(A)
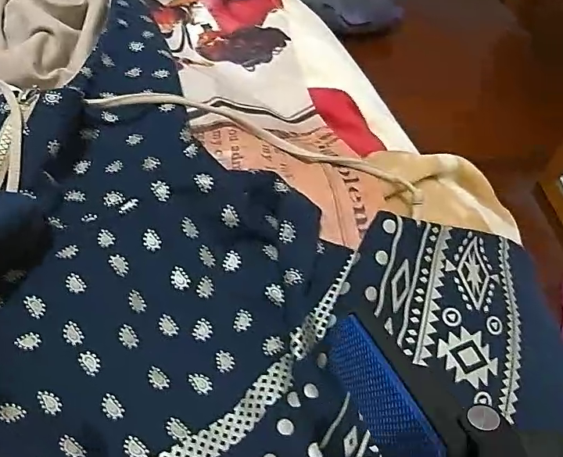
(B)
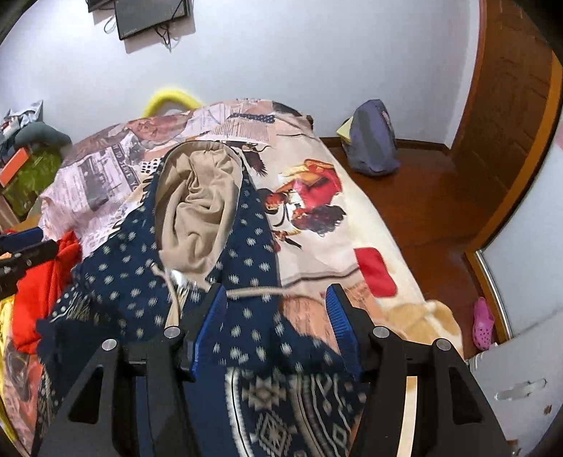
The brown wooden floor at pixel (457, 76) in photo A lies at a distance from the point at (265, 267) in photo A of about 52.3 inches.
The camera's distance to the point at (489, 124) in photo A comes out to 49.9 inches.
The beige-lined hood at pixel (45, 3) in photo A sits 12.0 inches from the camera.
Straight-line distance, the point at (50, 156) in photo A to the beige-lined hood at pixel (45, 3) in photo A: 6.0 inches.
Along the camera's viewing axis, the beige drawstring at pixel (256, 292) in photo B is 8.6 inches out.
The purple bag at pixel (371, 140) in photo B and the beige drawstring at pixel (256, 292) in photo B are 47.5 inches apart.
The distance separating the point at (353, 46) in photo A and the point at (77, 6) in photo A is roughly 44.8 inches.
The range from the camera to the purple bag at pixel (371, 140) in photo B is 44.6 inches.
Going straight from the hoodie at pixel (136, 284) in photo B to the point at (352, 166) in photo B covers 49.4 inches.
